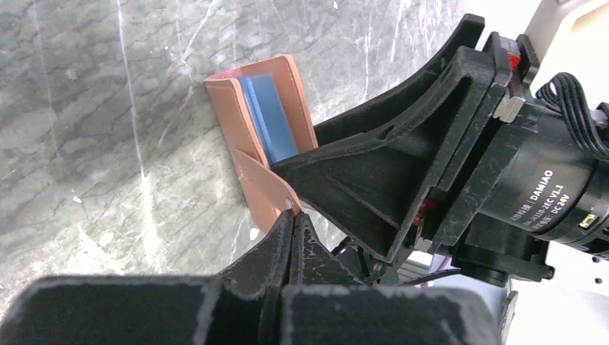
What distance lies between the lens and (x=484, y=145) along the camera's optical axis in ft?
0.423

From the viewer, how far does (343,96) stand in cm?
33.1

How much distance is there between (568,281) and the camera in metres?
0.295

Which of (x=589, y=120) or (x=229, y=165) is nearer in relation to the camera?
(x=589, y=120)

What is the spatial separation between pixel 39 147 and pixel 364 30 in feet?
0.949

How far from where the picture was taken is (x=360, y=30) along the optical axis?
1.111 feet

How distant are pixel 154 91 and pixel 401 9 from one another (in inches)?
11.59

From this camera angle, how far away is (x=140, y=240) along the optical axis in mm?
217

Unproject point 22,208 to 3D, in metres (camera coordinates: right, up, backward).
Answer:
(-0.147, -0.019, -0.177)

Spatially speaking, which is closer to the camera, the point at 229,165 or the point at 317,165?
the point at 317,165

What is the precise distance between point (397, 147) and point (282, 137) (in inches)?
3.03

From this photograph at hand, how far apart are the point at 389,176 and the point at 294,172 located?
52 mm

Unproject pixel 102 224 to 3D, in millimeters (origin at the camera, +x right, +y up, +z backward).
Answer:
(-120, -31, -202)

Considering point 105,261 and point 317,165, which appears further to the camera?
point 105,261

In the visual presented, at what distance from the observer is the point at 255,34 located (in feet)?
0.851

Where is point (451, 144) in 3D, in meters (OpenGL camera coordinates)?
(0.055, 0.010, -0.125)

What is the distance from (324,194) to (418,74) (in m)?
0.081

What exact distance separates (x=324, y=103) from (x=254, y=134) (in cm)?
14.0

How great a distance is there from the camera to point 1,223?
0.172 metres

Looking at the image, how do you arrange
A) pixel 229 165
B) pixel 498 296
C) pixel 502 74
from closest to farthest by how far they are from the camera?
pixel 502 74 → pixel 229 165 → pixel 498 296

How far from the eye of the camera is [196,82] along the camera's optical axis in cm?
23.3

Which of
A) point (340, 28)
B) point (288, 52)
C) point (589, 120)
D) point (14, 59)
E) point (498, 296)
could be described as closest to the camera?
point (589, 120)

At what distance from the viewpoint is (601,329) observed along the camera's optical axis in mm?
783
